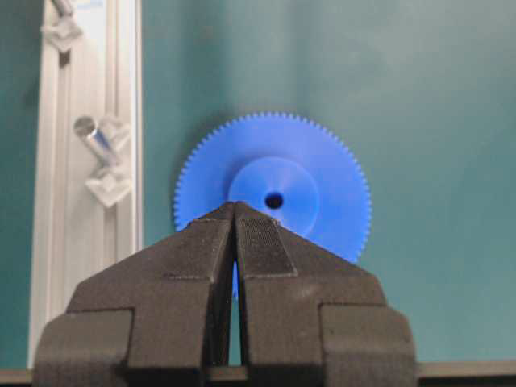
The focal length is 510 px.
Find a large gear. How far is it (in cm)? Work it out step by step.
Pixel: (280, 163)
Opposite edges: (184, 162), (369, 197)
Size in the image = √((369 - 184)² + (197 - 162)²) = 188 px
Real size ≈ 12.2 cm
Distance = focal length · real size / size in the image = 510 · 12.2 / 188 = 33.1 cm
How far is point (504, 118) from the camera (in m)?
0.36
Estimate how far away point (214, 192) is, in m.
0.33
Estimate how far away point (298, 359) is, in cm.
7.7
